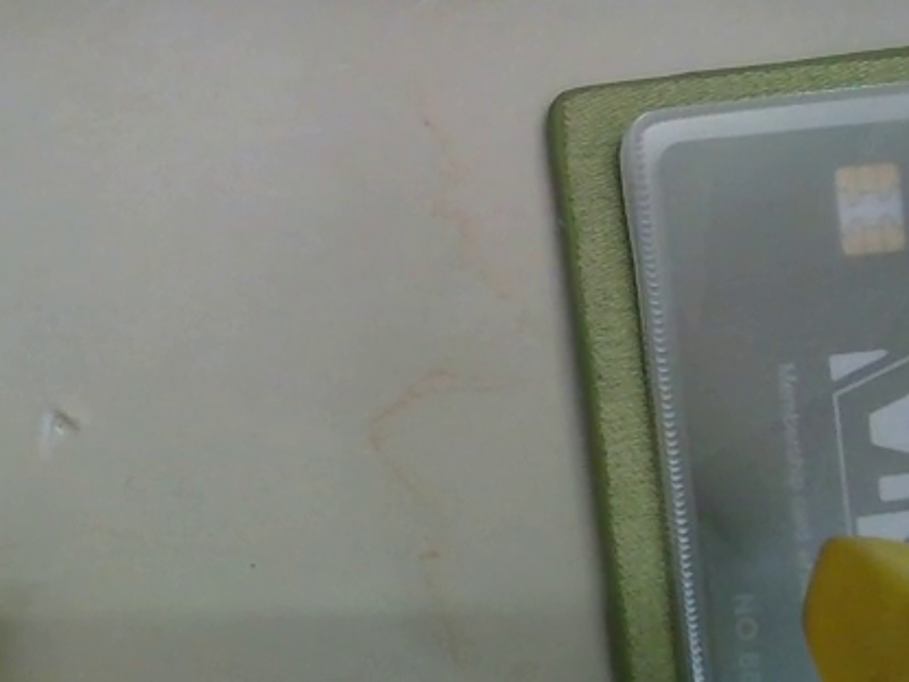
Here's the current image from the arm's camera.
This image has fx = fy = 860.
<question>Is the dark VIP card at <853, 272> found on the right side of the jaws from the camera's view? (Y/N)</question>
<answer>Y</answer>
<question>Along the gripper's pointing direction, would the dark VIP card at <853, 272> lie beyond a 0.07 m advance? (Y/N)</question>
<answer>N</answer>
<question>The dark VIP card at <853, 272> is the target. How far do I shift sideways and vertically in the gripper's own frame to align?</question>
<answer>0.064 m to the right, then 0.021 m up</answer>
